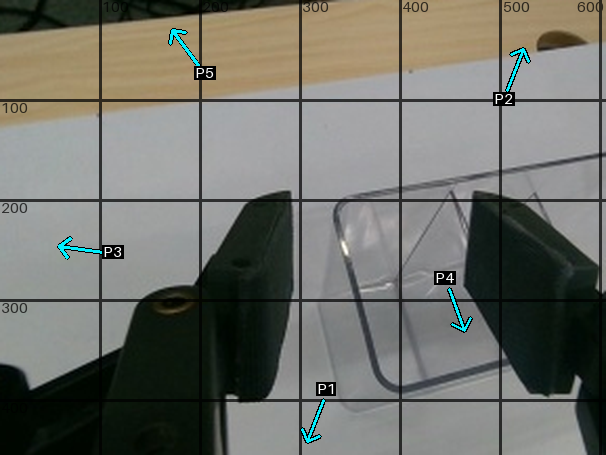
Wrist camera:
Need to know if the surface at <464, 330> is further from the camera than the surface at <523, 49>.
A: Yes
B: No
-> B
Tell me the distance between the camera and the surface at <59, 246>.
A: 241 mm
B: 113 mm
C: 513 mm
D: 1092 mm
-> A
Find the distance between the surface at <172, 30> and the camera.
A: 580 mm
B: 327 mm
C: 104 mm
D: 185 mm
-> B
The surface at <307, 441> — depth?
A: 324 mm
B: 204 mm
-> B
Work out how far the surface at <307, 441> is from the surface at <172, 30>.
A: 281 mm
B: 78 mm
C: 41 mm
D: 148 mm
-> A
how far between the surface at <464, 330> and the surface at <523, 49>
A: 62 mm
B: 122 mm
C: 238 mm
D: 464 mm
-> C
